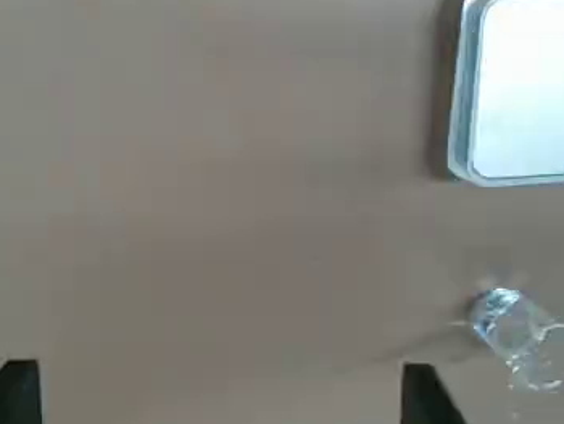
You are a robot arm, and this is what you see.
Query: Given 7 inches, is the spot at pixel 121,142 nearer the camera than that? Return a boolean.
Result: false
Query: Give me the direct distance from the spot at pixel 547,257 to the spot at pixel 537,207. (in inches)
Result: 2.0
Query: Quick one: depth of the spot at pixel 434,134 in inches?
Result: 19.4
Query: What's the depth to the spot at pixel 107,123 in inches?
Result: 16.7
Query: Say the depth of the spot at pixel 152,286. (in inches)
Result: 18.6
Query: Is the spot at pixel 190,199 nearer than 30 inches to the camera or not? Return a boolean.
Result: true
